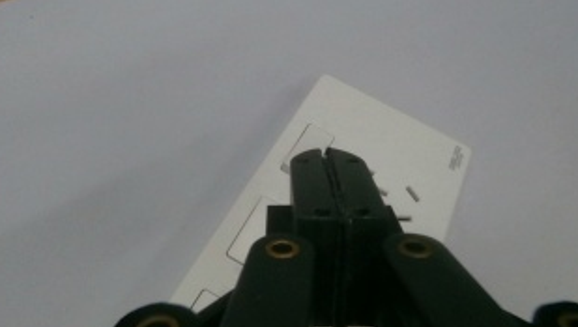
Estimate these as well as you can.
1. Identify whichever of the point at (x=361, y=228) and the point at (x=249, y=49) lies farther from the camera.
the point at (x=249, y=49)
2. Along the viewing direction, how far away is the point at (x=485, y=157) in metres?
0.231 m
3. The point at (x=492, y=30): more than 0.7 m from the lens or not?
no
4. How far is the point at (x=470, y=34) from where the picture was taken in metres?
0.282 m
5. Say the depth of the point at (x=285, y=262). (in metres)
0.069 m
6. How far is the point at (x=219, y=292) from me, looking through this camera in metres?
0.146 m
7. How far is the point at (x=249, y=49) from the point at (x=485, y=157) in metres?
0.149 m
